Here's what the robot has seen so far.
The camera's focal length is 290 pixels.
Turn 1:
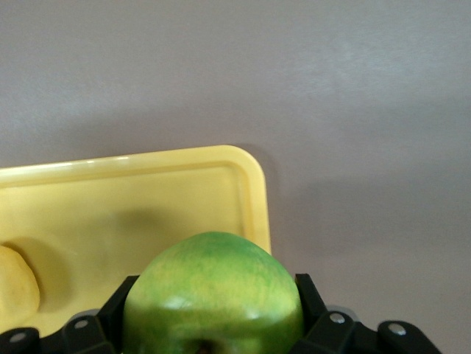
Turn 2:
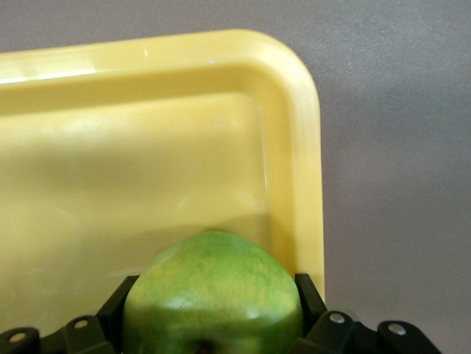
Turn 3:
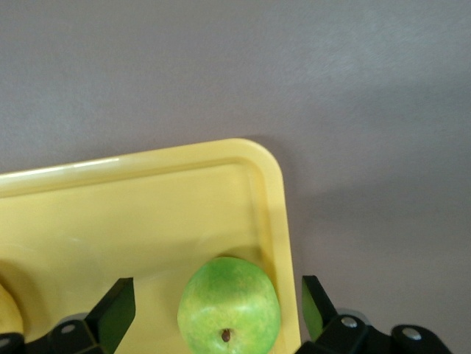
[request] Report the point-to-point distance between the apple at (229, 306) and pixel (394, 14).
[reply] The distance is about 25.6 centimetres.
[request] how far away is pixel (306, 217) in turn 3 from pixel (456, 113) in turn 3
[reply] About 15.5 centimetres apart.
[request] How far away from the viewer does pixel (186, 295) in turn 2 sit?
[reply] 10.8 centimetres.
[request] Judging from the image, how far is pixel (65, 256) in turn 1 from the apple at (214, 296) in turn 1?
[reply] I'd say 27.1 centimetres.
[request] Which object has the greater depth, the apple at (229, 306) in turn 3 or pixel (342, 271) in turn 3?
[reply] Pixel (342, 271) in turn 3.
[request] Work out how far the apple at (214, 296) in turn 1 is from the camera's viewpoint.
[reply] Maybe 10.8 centimetres.
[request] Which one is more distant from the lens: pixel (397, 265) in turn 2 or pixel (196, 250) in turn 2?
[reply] I'd go with pixel (397, 265) in turn 2.
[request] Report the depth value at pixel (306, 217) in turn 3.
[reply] Maybe 26.0 centimetres.
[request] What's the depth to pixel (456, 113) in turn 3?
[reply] Looks like 24.0 centimetres.
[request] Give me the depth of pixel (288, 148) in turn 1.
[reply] Depth: 28.4 centimetres.
